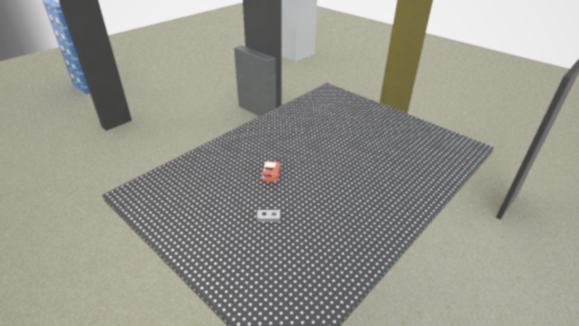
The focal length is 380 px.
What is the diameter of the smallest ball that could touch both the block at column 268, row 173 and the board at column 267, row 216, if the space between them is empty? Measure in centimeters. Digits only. 15.1
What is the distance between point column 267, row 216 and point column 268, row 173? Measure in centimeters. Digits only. 19.0
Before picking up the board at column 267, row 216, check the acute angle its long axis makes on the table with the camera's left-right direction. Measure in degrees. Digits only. 0
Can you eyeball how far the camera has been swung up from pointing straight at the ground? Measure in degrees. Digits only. 53
